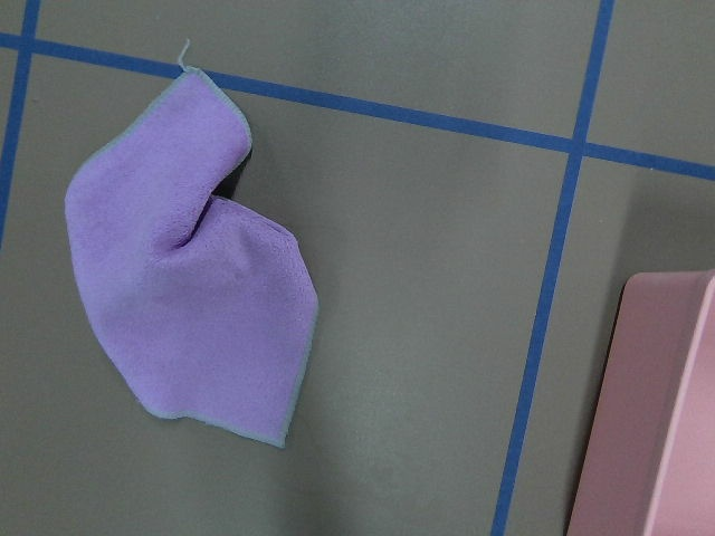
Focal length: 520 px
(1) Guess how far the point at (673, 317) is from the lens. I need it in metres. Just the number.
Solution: 0.307
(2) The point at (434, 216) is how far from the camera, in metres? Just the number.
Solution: 0.376
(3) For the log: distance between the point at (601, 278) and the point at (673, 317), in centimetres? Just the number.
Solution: 7.5
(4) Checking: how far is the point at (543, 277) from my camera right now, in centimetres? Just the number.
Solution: 37.9
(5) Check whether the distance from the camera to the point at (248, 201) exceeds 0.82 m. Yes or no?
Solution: no
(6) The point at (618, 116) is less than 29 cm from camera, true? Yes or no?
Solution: no
